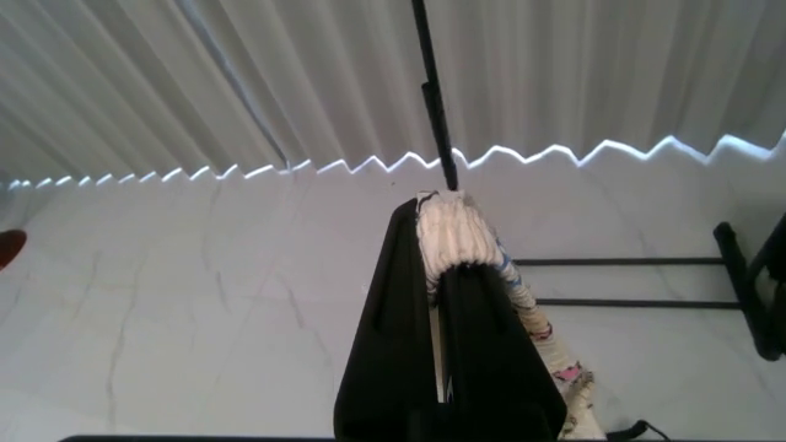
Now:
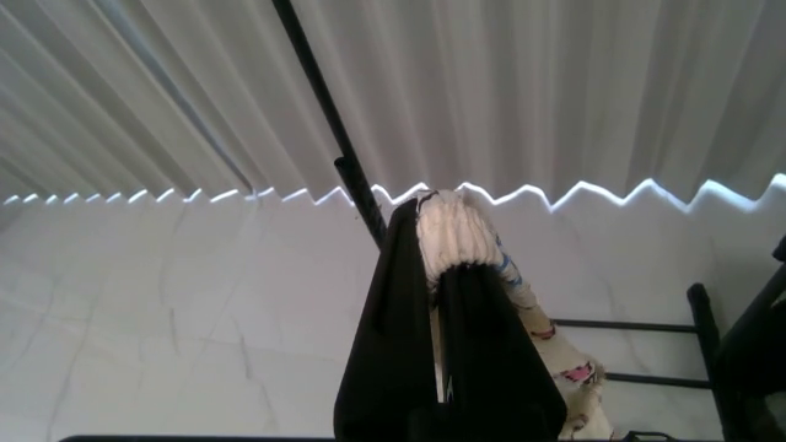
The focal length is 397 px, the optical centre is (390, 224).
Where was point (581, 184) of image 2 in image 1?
[606, 143]
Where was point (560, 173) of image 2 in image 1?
[588, 134]
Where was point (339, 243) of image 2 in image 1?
[378, 206]
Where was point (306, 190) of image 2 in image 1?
[342, 161]
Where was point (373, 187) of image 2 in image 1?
[407, 154]
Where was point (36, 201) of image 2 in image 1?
[69, 184]
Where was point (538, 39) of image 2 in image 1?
[573, 1]
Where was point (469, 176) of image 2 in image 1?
[501, 139]
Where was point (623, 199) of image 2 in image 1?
[646, 154]
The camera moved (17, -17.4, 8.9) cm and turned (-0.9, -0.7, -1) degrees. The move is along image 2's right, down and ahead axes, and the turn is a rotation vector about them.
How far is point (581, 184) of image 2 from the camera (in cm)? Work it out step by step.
In image 1: (606, 143)
Lens distortion: small
Without the rotation = (606, 143) rotated by (0.9, 0.7, 1) degrees = (615, 140)
Disparity in y = 140 - 184 = -44 px
Pixels from centre = 140 - 224 = -84 px
Depth = (focal length × move down - pixels from centre × move ahead) / disparity = (397 × (-17.4) - (-84) × 8.9) / (-44) = (-6907.8 - (-747.6)) / (-44) = -6160.2 / (-44) = 140.0 cm
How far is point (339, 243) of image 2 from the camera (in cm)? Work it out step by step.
In image 1: (378, 206)
Lens distortion: small
Without the rotation = (378, 206) rotated by (0.9, 0.7, 1) degrees = (383, 200)
Disparity in x = 383 - 339 = 44 px
Pixels from centre = 383 - 390 = -7 px
Depth = (focal length × move right - pixels from centre × move ahead) / disparity = (397 × 17 - (-7) × 8.9) / 44 = (6749 - (-62.3)) / 44 = 6811.3 / 44 = 154.8 cm
